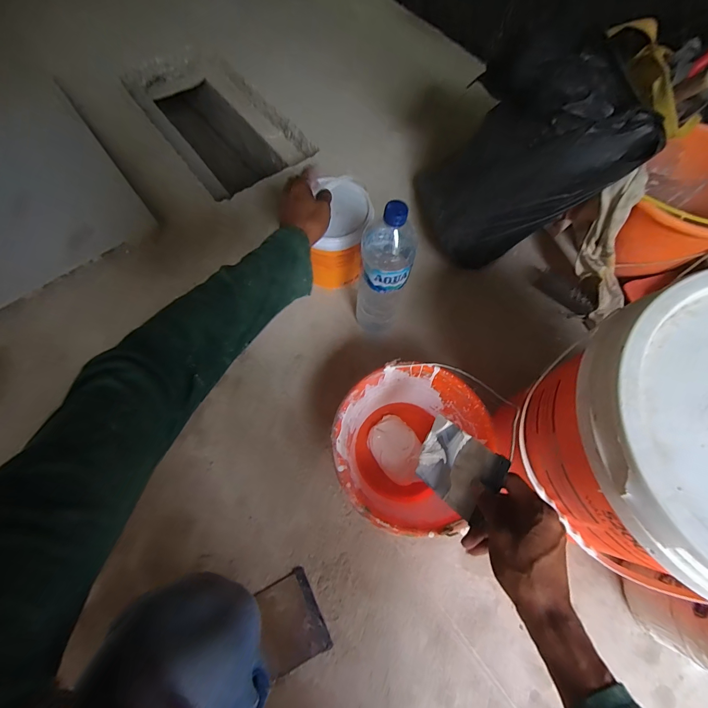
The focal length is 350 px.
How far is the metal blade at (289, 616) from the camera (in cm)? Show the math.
Endpoints: (270, 584), (302, 664)
Real size ≈ 13.7 cm
Apparent size = √((302 - 270)² + (664 - 584)²) = 86 px
Distance = focal length · real size / apparent size = 350 · 13.7 / 86 = 55.8 cm
